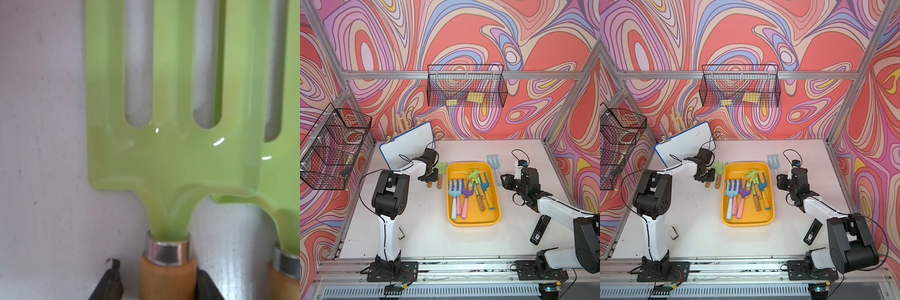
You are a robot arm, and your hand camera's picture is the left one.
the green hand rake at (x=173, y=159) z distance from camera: 8.0 centimetres
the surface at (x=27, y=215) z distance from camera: 9.4 centimetres
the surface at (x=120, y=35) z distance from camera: 8.6 centimetres
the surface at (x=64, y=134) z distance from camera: 9.2 centimetres
